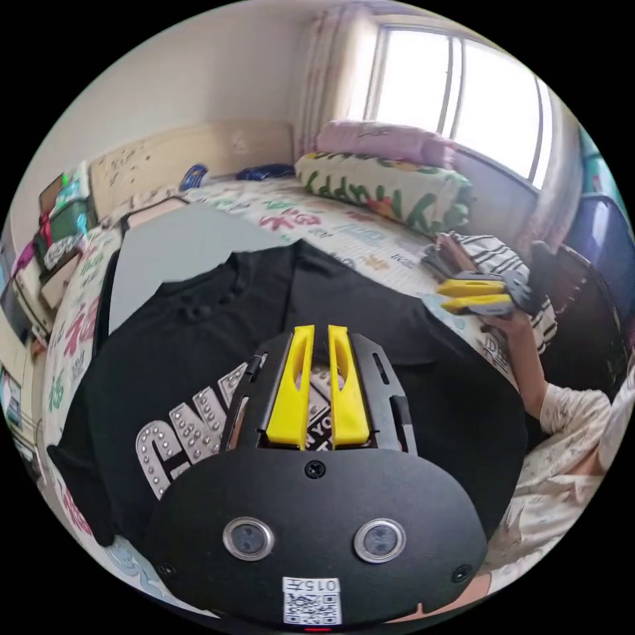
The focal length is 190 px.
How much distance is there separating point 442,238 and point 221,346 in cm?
78.4

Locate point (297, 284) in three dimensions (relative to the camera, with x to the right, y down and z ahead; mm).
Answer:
(-57, -95, 434)

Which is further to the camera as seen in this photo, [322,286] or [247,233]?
[247,233]

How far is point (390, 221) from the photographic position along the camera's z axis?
98.8 cm

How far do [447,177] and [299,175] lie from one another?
1130 mm

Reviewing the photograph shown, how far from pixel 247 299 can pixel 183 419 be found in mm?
272

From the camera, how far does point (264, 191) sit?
1.196m

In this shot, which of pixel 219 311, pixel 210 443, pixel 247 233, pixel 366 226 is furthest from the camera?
pixel 366 226

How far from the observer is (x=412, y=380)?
0.314m

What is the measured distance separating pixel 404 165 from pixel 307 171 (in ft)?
2.534

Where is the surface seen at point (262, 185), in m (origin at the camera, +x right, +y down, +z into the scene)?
(-0.531, -1.269, 1.373)

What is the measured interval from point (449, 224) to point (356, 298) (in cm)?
90.1

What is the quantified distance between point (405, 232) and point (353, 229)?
34.3cm

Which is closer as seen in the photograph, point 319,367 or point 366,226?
point 319,367

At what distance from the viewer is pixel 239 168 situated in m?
1.716

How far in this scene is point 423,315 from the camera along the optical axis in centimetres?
41.8

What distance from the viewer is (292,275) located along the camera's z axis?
460mm

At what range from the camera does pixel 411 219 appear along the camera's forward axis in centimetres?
88.4

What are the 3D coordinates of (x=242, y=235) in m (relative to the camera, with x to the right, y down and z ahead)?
(-0.298, -0.339, 0.623)

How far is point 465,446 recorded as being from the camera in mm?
232

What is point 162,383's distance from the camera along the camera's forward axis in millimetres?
253

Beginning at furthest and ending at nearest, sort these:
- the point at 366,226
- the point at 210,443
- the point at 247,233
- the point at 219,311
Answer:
the point at 366,226
the point at 247,233
the point at 219,311
the point at 210,443
